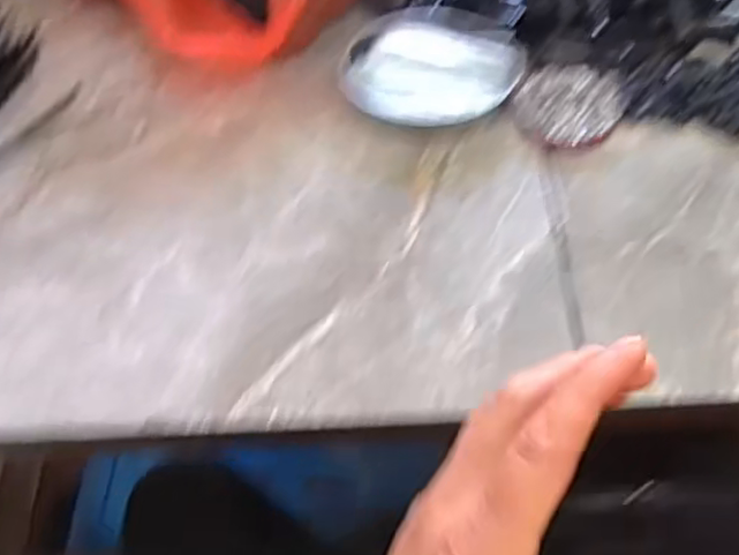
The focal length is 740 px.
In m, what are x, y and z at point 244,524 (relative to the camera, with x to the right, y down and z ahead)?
(-0.118, 0.238, 0.725)

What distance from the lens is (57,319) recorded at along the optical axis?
1.649 ft

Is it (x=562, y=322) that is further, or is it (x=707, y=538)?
(x=707, y=538)

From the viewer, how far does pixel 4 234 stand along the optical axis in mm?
533

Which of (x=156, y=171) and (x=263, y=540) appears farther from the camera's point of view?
(x=263, y=540)

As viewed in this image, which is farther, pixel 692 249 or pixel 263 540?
pixel 263 540

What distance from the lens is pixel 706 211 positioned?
0.521 meters

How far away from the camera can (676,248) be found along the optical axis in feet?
1.667

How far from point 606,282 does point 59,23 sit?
0.498 m

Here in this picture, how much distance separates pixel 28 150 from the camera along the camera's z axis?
22.56 inches

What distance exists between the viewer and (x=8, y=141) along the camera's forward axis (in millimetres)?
579

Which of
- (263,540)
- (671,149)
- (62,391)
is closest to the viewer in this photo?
(62,391)

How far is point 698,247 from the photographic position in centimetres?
50.7

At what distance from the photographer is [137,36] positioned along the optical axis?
2.029ft

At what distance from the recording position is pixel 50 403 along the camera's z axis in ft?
1.544

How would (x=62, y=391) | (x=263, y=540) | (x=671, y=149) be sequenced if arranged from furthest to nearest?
(x=263, y=540), (x=671, y=149), (x=62, y=391)

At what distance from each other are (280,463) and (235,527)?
71 mm

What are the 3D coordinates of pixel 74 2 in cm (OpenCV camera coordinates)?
(-25.4, -23.8, 65.6)

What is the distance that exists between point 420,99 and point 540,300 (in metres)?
0.190

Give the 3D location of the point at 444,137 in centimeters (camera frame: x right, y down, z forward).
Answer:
(5.9, -10.9, 56.8)

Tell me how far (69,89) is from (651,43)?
18.59 inches

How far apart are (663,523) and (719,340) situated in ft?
0.663

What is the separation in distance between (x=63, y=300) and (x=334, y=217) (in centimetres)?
18.9
